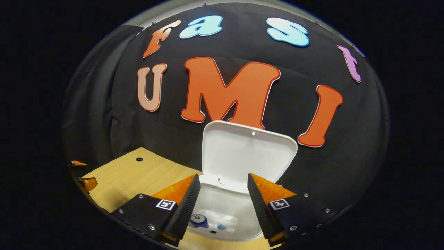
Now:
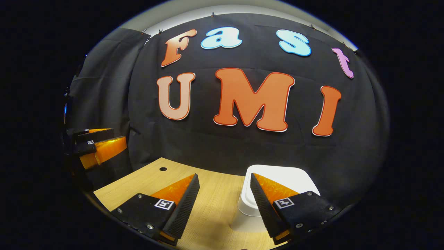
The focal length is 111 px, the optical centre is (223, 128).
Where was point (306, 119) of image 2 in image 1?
[292, 124]
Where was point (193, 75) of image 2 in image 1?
[164, 65]
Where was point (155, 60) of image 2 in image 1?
[140, 51]
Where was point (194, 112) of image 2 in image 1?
[164, 105]
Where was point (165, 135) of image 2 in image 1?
[143, 126]
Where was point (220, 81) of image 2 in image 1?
[188, 72]
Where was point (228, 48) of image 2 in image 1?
[204, 36]
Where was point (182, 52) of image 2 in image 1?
[162, 43]
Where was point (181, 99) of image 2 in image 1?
[154, 90]
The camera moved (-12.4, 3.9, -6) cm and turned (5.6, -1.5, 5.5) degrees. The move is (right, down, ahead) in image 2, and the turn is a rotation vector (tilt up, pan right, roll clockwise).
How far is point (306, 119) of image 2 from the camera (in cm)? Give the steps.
Match in image 1: (292, 124)
Lens distortion: too large to triangulate
Depth ≈ 39.7 cm
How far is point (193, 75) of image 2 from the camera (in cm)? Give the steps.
Match in image 1: (164, 65)
Lens distortion: too large to triangulate
Depth ≈ 46.6 cm
